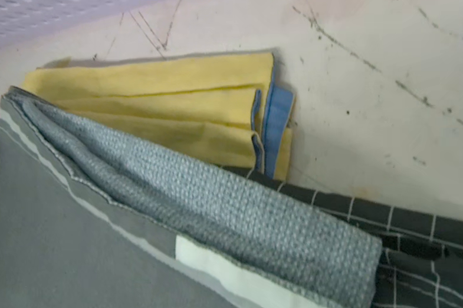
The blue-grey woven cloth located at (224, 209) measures 0.032 m across.
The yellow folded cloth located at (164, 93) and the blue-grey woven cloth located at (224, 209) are 0.104 m apart.
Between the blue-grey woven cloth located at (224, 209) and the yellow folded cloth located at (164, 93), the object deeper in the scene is the yellow folded cloth.
